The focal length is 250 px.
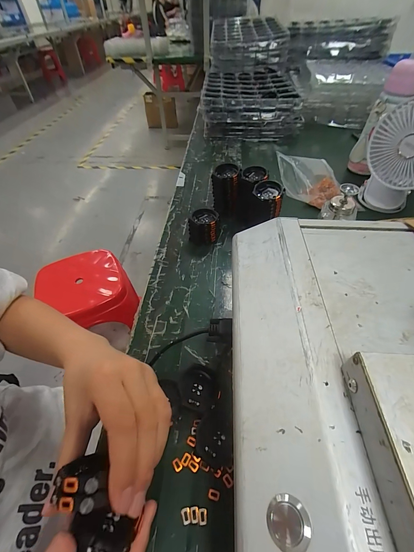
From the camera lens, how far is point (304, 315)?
19.3 centimetres

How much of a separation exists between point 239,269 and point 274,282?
4.6 cm

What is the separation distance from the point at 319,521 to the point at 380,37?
1.595 metres

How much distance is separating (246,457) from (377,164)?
0.579m

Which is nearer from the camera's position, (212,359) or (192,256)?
(212,359)

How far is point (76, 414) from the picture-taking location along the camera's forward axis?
19.9 cm

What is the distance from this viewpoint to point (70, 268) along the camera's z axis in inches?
34.20

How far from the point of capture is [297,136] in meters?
0.808

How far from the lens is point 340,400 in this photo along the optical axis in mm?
151

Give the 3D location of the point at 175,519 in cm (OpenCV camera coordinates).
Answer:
(-2.8, 21.7, 22.0)

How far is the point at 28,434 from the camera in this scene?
0.326 m

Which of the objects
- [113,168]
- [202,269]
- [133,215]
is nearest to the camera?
[202,269]

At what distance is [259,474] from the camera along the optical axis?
0.143 m

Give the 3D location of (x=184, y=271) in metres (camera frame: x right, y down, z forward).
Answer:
(-0.038, -0.007, 0.424)

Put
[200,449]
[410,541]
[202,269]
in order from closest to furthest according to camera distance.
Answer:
[410,541] < [200,449] < [202,269]

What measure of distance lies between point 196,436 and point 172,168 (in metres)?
2.522

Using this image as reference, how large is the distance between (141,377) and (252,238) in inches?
7.08

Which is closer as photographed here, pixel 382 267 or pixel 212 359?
pixel 382 267

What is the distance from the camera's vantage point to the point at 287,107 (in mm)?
750

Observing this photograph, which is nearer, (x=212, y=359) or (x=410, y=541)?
(x=410, y=541)

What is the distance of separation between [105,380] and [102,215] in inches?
81.33

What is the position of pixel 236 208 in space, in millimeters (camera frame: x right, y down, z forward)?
(60, -135, 500)

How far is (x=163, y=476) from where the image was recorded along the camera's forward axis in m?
0.241
